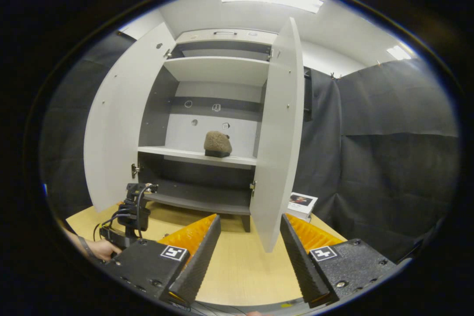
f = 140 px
Can the hand, opened 40mm, get around the shelved slipper?
A. Yes
B. No
=> B
How far from the camera would you say the cabinet is?
A. 2070mm
B. 4190mm
C. 1022mm
D. 505mm
=> D
Estimate depth: the shelved slipper.
A. 400mm
B. 842mm
=> A
